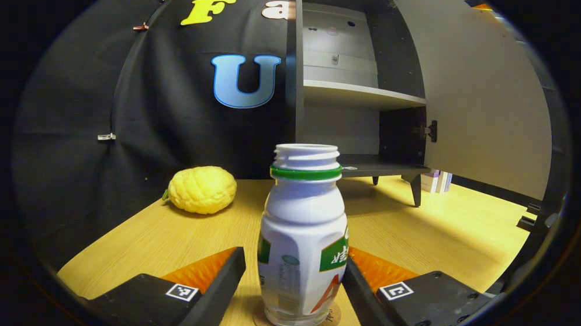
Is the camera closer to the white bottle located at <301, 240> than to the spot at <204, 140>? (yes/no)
Yes
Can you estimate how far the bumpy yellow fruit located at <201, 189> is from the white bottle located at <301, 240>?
14.7 in
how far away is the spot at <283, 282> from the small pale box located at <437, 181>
26.7 in
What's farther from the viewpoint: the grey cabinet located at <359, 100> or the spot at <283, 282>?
The grey cabinet located at <359, 100>
